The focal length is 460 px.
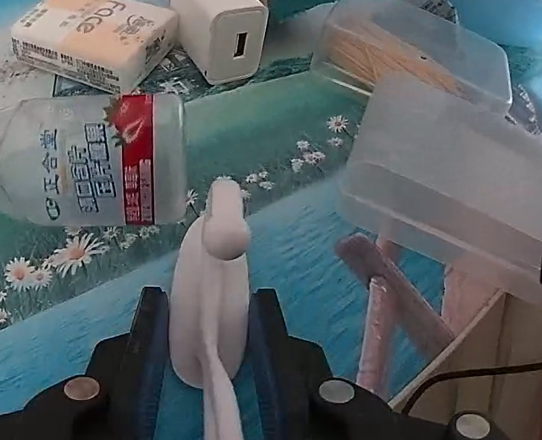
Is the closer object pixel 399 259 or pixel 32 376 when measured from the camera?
pixel 32 376

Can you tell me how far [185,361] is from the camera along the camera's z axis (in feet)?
0.39

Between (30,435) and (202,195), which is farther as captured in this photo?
(202,195)

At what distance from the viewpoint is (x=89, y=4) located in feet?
0.58

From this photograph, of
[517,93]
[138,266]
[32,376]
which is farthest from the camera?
[517,93]

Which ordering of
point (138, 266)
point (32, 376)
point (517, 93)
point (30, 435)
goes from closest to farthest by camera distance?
point (30, 435) < point (32, 376) < point (138, 266) < point (517, 93)

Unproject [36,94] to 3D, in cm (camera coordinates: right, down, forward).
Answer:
(-9.9, -5.3, 17.1)

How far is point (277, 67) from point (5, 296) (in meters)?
0.15

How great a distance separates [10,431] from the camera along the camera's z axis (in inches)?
2.60

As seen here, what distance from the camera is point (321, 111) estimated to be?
195 mm

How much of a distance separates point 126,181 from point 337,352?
0.268 ft

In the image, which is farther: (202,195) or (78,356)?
(202,195)

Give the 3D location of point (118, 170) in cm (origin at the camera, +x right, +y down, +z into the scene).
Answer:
(-4.3, -1.4, 12.5)

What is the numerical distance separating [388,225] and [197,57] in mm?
104

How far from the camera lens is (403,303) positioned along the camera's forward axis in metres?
0.15

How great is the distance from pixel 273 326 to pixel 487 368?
8.3cm

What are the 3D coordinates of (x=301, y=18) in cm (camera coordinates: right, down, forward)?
(1.9, -11.1, 23.7)

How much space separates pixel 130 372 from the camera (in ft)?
0.27

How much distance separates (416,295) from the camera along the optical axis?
15.1 centimetres

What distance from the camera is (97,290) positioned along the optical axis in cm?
13.2

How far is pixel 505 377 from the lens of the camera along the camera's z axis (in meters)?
0.13

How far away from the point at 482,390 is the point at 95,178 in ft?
0.45

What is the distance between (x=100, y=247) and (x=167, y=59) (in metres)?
0.10
